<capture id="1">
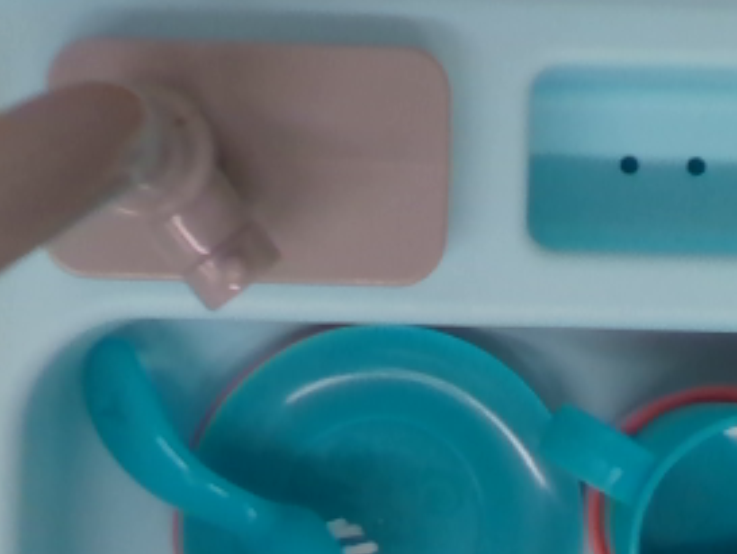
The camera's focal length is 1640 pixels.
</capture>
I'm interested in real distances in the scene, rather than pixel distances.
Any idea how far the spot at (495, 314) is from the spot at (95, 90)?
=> 15 cm
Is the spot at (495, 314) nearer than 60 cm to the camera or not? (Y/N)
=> Y
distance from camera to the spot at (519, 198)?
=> 35 cm
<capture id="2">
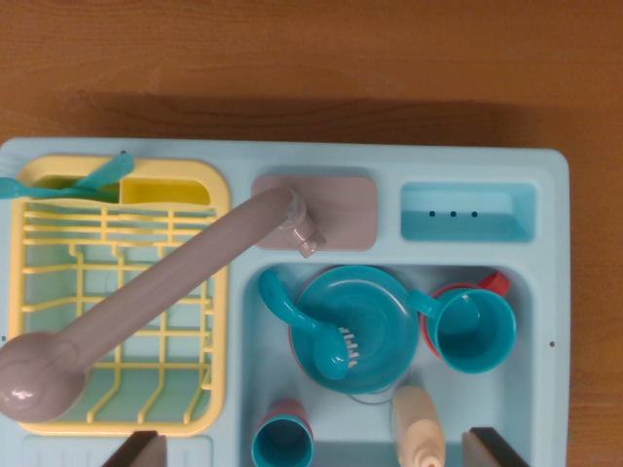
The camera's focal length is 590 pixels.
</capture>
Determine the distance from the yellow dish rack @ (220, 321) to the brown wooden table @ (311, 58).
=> 24 cm
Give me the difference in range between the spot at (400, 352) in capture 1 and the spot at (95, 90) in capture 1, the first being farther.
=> 18 cm
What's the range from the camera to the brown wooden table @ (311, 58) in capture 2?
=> 51 cm
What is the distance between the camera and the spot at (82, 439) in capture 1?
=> 40 cm
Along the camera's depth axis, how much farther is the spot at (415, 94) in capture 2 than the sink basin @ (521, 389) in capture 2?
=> 8 cm
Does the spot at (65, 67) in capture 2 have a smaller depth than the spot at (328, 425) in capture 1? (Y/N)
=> N
